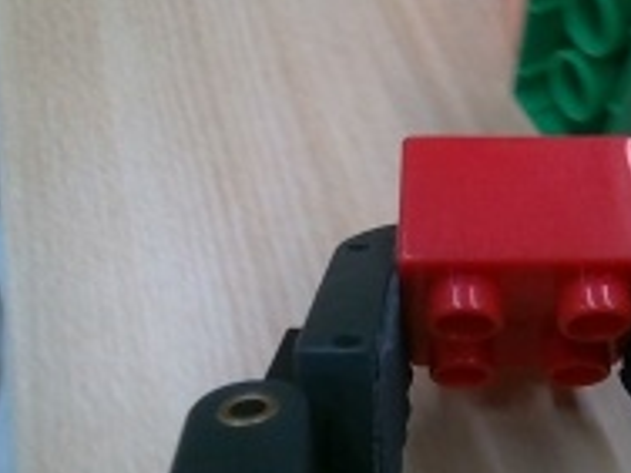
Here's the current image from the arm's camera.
Is the red brick near (528, 249) further back in the scene than the green brick near (609, 18)? Answer yes or no.
No.
The point at (367, 15) — depth? Use centimeters. Roughly is fine. Spell it out.
Seventeen centimetres.
I'd like the distance from the camera to the point at (582, 169). Use centimeters. Roughly is fine. Spell it out.
Eight centimetres.
the depth at the point at (333, 303)? Use centimeters. Roughly is fine. Spell it out.
Eight centimetres.
Which is farther away in this picture, the point at (333, 75) or the point at (129, 417)?
The point at (333, 75).
Would you say the point at (62, 290) lies more than 6.4 centimetres from where the camera is? Answer yes or no.
Yes.
What is the direct line distance between the green brick near (609, 18) and the point at (290, 35)? Use centimeters. Roughly is fine. Spell it out.
Eight centimetres.
